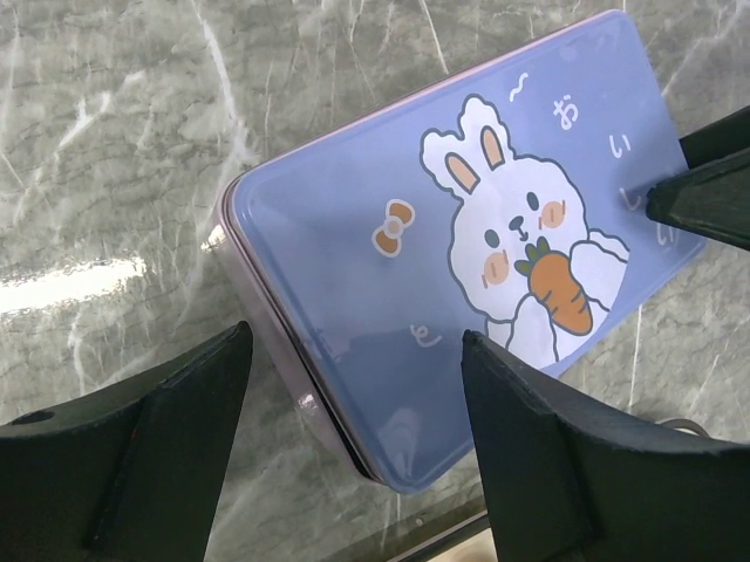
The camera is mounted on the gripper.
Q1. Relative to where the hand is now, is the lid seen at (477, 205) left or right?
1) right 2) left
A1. 1

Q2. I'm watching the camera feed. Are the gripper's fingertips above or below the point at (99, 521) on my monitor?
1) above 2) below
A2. 1

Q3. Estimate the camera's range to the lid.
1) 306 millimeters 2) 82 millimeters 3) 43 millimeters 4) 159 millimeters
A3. 4

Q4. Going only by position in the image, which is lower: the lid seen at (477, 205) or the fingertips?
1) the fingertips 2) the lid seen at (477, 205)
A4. 1

